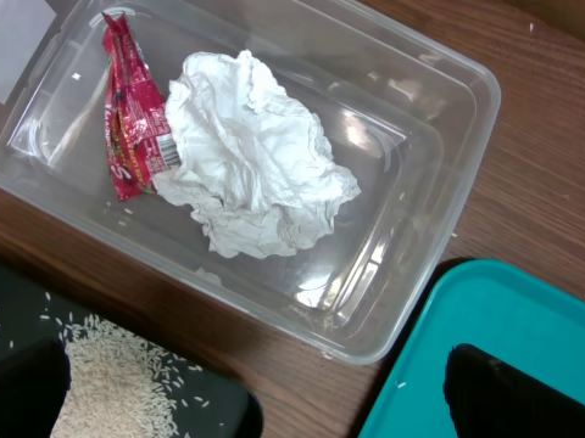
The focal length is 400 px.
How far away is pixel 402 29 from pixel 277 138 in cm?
10.9

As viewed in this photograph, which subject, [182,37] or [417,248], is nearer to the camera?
[417,248]

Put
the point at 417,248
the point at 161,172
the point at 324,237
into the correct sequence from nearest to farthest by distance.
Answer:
the point at 417,248
the point at 161,172
the point at 324,237

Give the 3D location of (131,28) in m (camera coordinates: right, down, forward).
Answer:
(-0.138, -0.163, 0.326)

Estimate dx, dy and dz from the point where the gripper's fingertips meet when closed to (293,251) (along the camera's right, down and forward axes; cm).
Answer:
(0.9, -0.9, 20.9)

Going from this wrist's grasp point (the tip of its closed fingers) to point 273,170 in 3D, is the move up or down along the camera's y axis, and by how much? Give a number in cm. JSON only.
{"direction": "up", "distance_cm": 7.0}

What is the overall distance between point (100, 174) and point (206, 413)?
205mm

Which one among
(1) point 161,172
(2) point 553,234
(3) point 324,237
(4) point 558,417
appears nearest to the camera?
(4) point 558,417

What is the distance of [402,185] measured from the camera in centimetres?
33.2

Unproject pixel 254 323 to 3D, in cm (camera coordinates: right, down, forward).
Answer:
(-3.1, 8.3, 31.3)

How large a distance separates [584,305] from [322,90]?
26.8 centimetres

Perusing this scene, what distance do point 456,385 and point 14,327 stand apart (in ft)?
1.06

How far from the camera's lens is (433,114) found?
319mm

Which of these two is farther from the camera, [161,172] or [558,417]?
[161,172]

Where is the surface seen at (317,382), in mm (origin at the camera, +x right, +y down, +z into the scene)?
(19, 129, 312)

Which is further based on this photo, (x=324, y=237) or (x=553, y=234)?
(x=553, y=234)

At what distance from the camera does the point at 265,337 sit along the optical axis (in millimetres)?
312

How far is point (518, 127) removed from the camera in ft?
1.16

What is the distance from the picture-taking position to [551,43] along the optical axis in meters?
0.37

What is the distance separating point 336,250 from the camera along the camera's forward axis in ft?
1.05

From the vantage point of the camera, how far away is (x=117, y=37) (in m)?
0.30

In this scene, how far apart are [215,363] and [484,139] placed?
243 mm

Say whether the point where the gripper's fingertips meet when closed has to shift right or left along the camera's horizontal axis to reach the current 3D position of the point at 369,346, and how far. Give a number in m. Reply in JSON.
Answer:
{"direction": "right", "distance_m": 0.051}

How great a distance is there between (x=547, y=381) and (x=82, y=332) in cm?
36.8

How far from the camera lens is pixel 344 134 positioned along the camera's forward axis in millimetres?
332

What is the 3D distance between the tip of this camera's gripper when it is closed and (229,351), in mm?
228

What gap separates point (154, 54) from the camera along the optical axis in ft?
1.07
